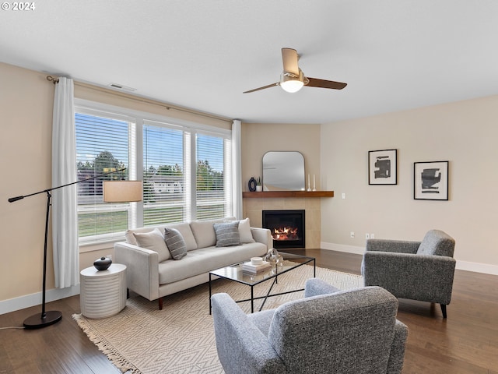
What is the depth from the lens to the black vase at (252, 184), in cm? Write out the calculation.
Edge pixels: (253, 177), (251, 191)
Real size across the view: about 31.7 cm
Apparent size = sqrt((253 - 251)^2 + (191 - 177)^2) = 14 px
Focal length: about 280 px
Depth = focal length * real size / apparent size = 280 * 31.7 / 14 = 634.0 cm
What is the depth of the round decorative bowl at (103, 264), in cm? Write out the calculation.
Edge pixels: (93, 263), (111, 263)
Real size across the view: about 19.8 cm
Apparent size = 111 - 93 = 18 px
Depth = focal length * real size / apparent size = 280 * 19.8 / 18 = 308.0 cm
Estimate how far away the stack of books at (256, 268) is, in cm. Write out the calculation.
Edge pixels: (241, 265), (271, 267)
Real size across the view: about 33.0 cm
Apparent size = sqrt((271 - 241)^2 + (267 - 265)^2) = 30 px
Depth = focal length * real size / apparent size = 280 * 33.0 / 30 = 308.0 cm
